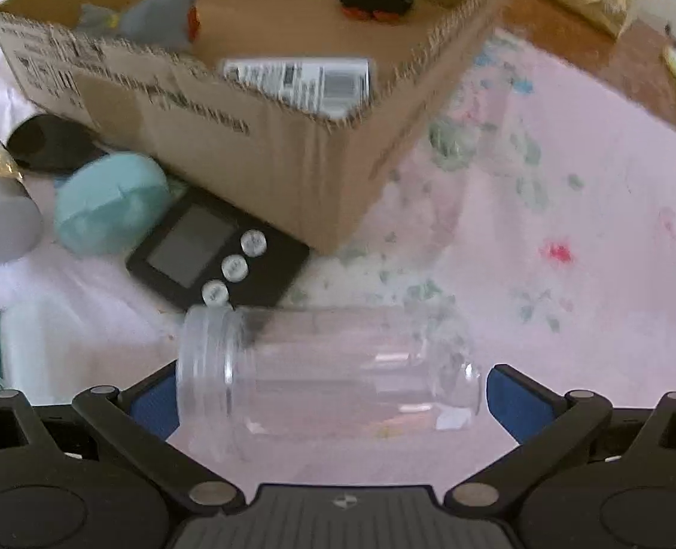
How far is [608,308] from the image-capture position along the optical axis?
19.1cm

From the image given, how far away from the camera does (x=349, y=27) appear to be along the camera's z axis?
265 mm

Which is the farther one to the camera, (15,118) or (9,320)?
(15,118)

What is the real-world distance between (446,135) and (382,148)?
8.3 centimetres

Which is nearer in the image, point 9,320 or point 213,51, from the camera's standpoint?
point 9,320

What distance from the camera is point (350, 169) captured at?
0.480 ft

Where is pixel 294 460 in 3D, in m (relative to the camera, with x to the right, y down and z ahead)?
(-0.016, 0.069, 0.155)

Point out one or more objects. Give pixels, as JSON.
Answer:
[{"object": "clear empty jar", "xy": [323, 378]}]

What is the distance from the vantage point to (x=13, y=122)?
227mm

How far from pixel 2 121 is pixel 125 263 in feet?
0.57

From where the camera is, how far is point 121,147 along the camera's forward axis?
0.21 metres

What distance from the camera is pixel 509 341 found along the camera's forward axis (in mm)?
181

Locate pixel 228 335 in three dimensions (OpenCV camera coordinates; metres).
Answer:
(-0.031, 0.017, 0.123)

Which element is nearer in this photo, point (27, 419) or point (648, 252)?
point (27, 419)

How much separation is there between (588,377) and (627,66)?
1.021 feet

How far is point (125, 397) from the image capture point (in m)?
0.09

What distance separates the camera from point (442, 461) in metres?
0.16

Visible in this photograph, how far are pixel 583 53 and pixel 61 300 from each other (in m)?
0.41
